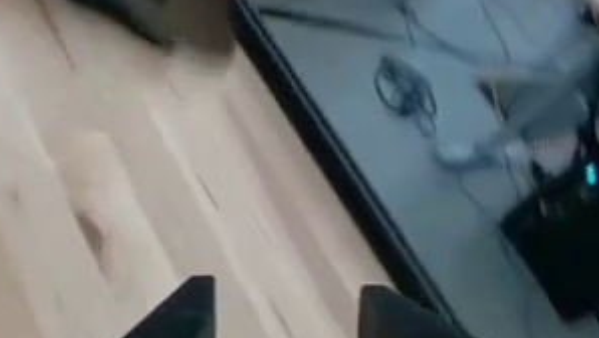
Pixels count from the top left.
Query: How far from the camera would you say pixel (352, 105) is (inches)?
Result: 93.7
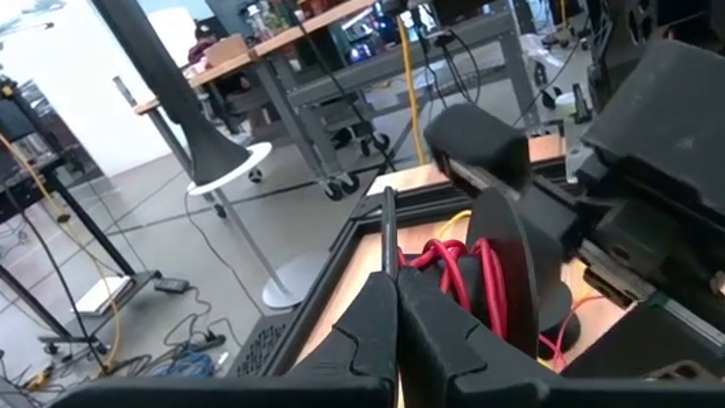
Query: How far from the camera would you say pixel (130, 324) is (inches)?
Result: 96.5
